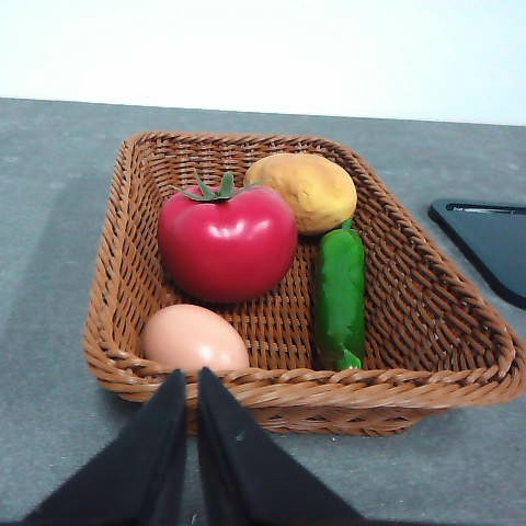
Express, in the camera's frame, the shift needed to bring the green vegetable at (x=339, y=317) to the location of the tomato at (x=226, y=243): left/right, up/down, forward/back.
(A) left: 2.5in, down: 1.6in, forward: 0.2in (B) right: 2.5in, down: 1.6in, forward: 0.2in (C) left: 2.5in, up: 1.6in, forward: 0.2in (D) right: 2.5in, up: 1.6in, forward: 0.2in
(C)
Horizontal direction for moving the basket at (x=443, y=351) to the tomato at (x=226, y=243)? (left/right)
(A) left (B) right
(A)
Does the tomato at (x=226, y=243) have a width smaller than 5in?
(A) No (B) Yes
(B)
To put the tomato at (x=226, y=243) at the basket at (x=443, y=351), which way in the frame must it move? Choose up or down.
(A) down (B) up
(A)
